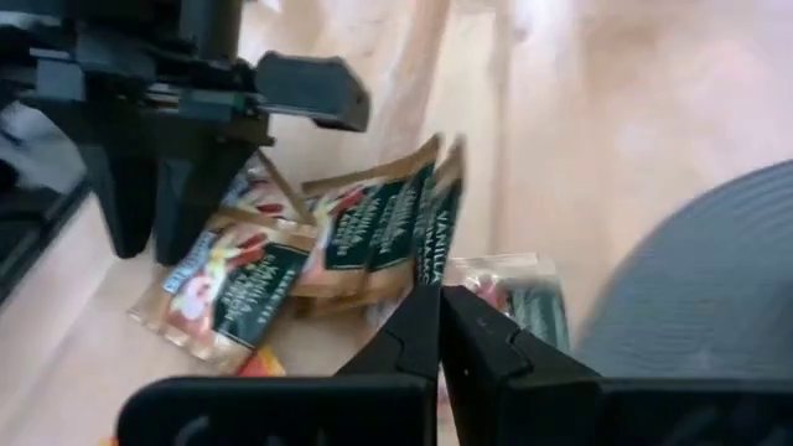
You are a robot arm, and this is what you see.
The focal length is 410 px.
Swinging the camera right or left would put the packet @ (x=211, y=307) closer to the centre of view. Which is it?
left
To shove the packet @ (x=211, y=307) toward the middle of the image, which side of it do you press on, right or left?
left
